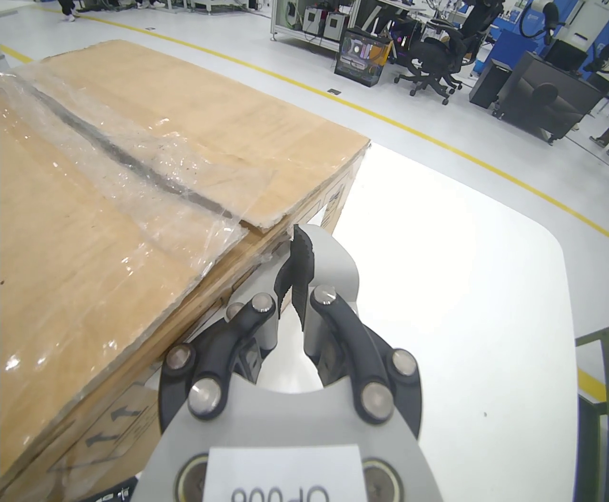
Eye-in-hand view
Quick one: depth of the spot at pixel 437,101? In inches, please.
100.9 inches

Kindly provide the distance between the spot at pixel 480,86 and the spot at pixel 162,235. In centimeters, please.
418.2 centimeters

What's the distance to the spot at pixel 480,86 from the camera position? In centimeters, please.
268.9 centimeters

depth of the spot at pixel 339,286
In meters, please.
0.097 meters

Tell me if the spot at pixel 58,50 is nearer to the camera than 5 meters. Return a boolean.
true

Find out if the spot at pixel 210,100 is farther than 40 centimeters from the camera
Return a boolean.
false

